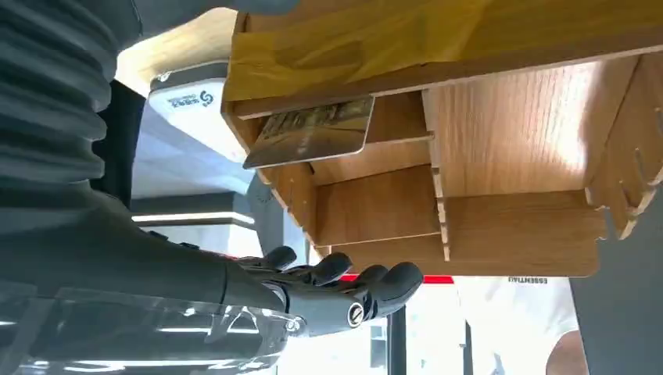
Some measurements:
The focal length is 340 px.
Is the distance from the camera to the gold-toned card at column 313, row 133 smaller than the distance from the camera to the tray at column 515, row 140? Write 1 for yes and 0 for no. 1
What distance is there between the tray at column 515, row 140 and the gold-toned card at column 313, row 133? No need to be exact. 14 cm
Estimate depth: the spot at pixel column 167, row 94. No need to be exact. 24 cm
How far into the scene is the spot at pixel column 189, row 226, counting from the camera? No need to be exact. 328 cm
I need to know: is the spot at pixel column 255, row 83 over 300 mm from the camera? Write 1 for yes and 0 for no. 0
